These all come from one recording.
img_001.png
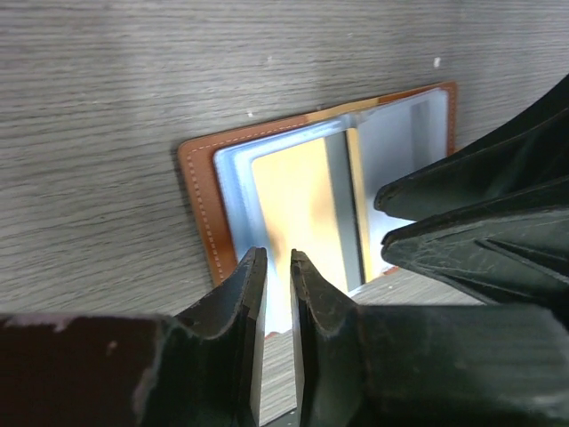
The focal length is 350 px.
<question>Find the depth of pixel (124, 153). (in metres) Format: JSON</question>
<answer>{"estimate_m": 0.126}</answer>
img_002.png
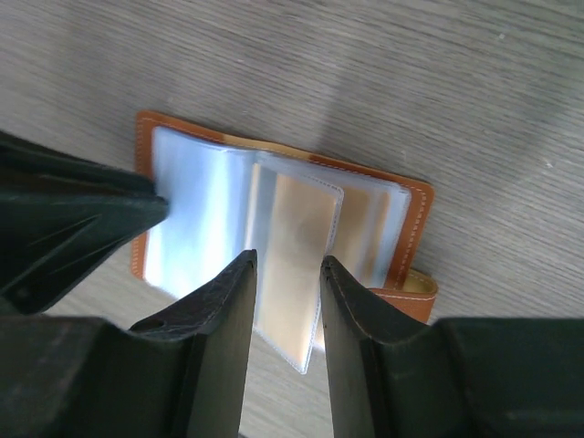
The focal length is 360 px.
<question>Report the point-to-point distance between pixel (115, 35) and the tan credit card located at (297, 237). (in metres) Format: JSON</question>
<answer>{"estimate_m": 0.143}</answer>
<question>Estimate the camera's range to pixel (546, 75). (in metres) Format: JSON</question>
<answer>{"estimate_m": 0.132}</answer>
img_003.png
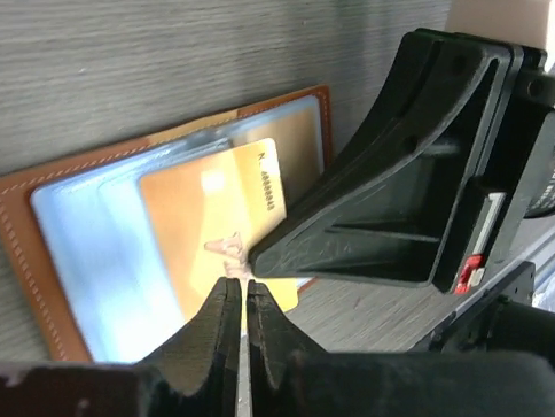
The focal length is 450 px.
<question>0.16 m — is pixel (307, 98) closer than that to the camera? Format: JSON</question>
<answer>{"estimate": false}</answer>
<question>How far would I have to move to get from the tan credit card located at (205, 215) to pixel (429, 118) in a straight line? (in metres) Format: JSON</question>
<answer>{"estimate_m": 0.092}</answer>
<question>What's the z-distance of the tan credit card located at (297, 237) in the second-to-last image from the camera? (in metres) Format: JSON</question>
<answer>{"estimate_m": 0.158}</answer>
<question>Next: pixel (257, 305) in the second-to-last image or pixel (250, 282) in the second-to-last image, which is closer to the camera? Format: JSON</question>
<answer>{"estimate": "pixel (250, 282) in the second-to-last image"}</answer>
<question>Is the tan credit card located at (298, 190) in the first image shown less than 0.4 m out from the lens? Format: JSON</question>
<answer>{"estimate": true}</answer>
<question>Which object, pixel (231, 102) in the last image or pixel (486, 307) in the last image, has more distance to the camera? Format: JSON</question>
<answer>{"estimate": "pixel (486, 307) in the last image"}</answer>
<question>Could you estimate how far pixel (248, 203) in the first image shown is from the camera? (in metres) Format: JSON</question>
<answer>{"estimate_m": 0.148}</answer>
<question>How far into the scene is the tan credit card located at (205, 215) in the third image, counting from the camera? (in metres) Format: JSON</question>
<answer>{"estimate_m": 0.179}</answer>
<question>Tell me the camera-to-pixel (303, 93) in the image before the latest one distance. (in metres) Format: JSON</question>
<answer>{"estimate_m": 0.162}</answer>
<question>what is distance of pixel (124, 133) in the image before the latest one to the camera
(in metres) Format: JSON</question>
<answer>{"estimate_m": 0.201}</answer>
